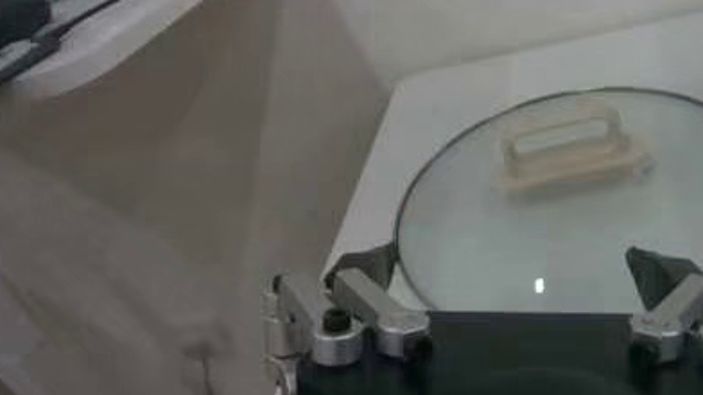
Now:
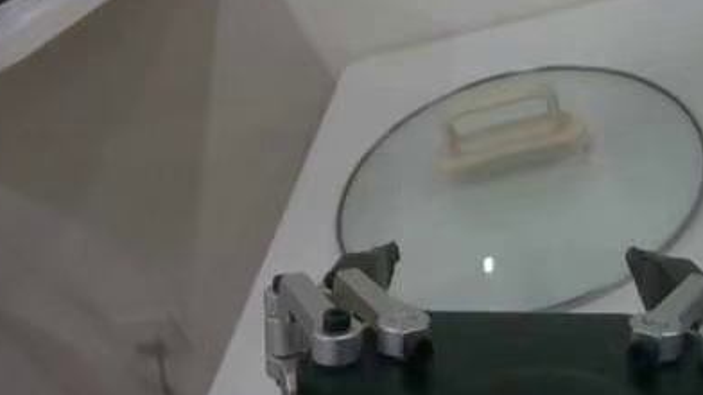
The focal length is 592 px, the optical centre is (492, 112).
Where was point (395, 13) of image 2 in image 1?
[450, 30]
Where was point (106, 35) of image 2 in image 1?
[172, 45]
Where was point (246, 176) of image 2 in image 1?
[297, 186]
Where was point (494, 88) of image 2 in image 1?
[549, 108]
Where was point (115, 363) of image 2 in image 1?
[163, 363]
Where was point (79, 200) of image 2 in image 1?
[139, 203]
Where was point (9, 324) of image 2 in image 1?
[68, 319]
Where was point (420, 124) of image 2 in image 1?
[475, 142]
